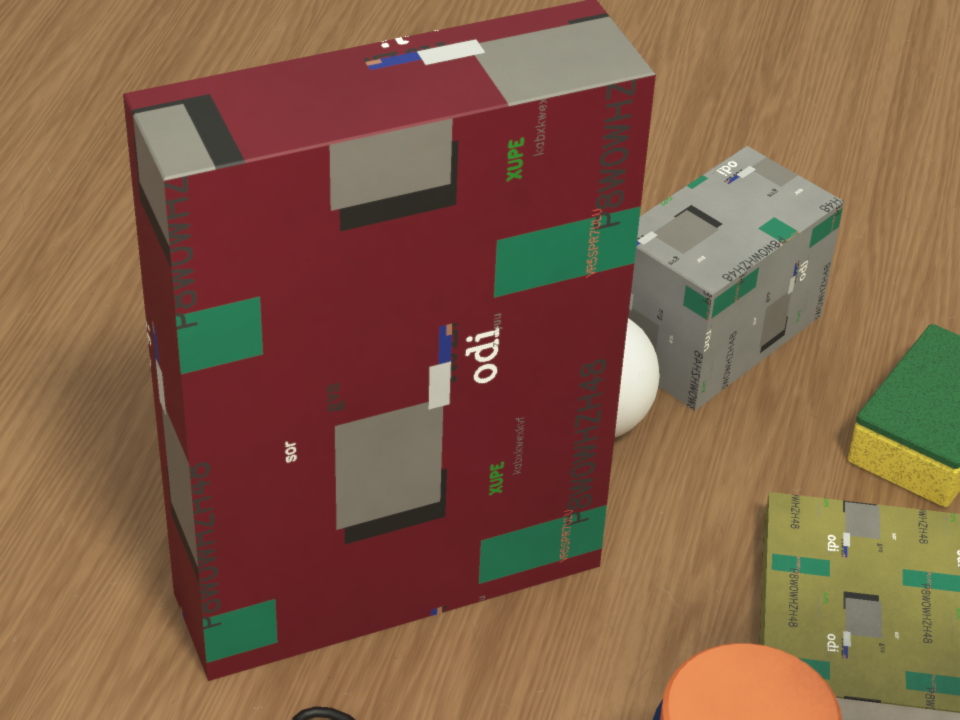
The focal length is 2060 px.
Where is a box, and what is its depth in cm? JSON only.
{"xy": [731, 271], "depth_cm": 101.3}
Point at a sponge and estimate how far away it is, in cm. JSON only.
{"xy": [916, 420], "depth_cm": 100.8}
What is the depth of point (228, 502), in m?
0.85
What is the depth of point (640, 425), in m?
1.05
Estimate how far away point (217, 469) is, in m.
0.83
